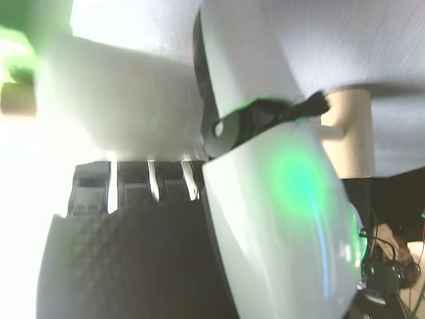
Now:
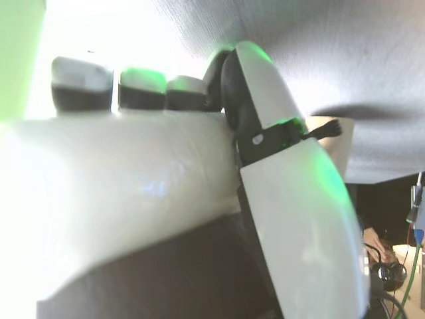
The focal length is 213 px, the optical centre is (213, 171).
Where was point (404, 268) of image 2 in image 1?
[418, 267]
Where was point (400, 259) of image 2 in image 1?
[415, 258]
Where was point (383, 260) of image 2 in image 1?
[396, 258]
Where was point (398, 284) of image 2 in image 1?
[412, 283]
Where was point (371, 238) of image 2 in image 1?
[386, 234]
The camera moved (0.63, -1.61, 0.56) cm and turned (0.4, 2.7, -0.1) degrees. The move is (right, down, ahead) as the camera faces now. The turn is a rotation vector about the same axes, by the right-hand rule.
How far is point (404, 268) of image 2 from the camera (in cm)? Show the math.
In image 1: (418, 267)
Lens distortion: too large to triangulate
Depth by eye ~ 91.4 cm
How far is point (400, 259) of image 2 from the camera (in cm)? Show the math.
In image 1: (415, 258)
Lens distortion: too large to triangulate
Depth by eye ~ 94.5 cm
